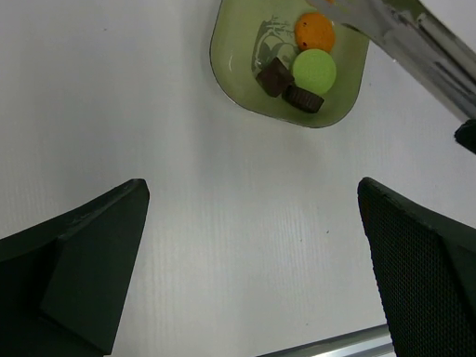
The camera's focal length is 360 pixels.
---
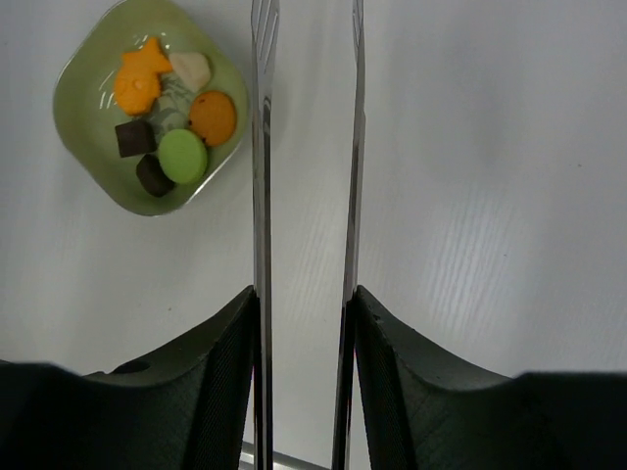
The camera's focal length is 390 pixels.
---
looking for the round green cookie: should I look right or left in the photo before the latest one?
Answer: right
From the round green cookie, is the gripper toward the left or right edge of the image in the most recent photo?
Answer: right
